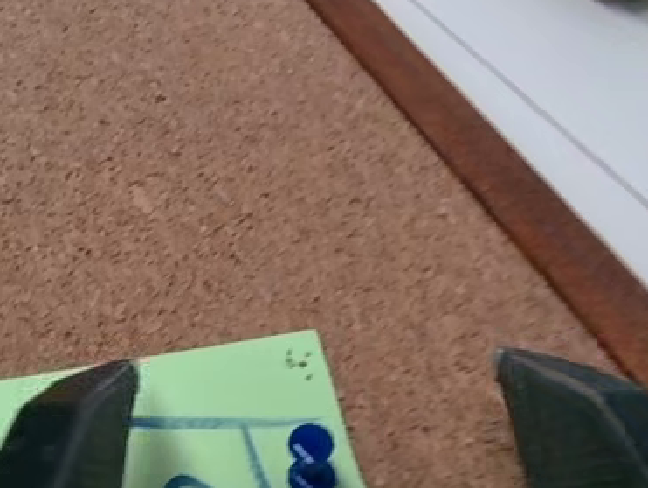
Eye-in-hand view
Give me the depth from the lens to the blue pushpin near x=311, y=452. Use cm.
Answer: About 10.5 cm.
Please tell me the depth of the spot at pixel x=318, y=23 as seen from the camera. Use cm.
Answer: About 19.8 cm.
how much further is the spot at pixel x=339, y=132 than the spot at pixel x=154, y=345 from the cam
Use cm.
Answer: About 4.7 cm.
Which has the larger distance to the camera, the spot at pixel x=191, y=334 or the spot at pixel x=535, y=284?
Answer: The spot at pixel x=535, y=284.
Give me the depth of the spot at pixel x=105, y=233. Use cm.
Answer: About 13.6 cm.
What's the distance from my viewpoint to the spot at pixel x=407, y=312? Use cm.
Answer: About 13.4 cm.
